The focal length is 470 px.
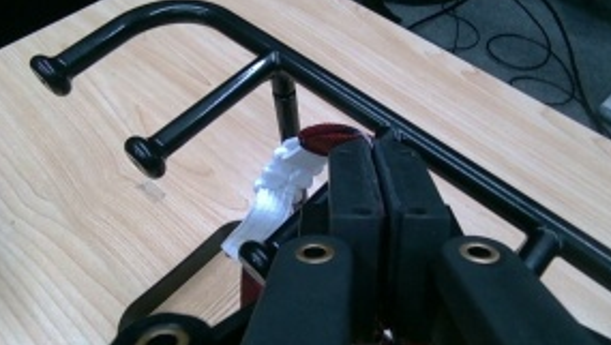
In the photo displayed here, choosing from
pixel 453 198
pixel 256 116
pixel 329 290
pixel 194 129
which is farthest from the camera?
pixel 256 116

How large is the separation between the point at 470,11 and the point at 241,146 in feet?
4.501

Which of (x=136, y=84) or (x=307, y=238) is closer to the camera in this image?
(x=307, y=238)

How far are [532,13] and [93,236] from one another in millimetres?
1567

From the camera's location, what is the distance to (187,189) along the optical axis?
0.342 metres

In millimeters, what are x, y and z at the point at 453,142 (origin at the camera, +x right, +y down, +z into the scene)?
(117, -24, 361)

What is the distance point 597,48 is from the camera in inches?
54.28

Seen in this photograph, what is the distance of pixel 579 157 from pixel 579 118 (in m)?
1.025

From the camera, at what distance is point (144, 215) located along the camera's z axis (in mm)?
331

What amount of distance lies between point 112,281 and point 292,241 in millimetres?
265

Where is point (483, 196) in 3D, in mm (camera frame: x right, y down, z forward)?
(43, 6, 111)

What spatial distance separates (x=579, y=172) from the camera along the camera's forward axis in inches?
13.36

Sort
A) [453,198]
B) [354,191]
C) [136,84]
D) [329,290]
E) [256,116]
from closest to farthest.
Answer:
[329,290], [354,191], [453,198], [256,116], [136,84]

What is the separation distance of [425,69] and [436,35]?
1.117 meters

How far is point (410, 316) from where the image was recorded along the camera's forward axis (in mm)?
82

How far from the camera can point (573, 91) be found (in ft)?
4.194

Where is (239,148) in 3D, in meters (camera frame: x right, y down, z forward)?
(-0.050, -0.018, 0.363)

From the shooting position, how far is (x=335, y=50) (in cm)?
42.7

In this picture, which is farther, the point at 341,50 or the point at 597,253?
the point at 341,50

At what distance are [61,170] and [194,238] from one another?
12.3cm

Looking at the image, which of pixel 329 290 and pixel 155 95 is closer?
pixel 329 290

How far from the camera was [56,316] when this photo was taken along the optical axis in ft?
0.961

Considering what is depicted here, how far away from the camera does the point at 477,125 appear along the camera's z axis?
0.369 m
